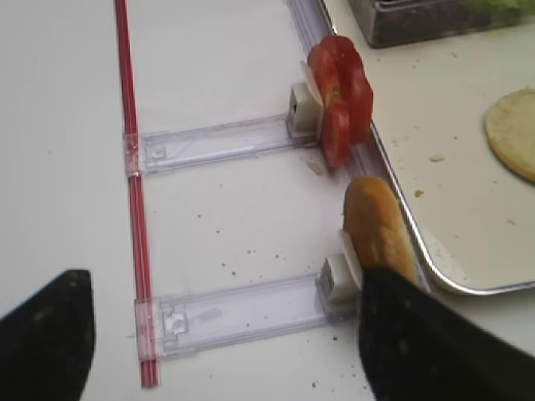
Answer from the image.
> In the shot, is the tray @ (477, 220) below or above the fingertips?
In the shot, the tray @ (477, 220) is above the fingertips.
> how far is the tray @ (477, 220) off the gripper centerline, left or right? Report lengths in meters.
0.179 meters right or so.
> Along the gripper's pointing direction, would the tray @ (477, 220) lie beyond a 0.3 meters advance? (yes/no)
No
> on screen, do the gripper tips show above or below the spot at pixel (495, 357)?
In the picture, the gripper tips are above the spot at pixel (495, 357).
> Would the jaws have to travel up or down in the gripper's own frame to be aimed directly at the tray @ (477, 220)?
Shift down.
